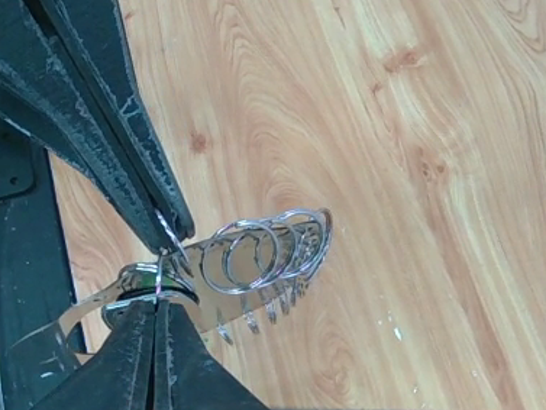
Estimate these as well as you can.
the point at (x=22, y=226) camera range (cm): 44.5
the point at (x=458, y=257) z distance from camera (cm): 46.1
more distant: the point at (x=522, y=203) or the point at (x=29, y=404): point at (x=522, y=203)
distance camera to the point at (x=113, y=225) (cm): 45.2
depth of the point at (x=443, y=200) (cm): 47.4
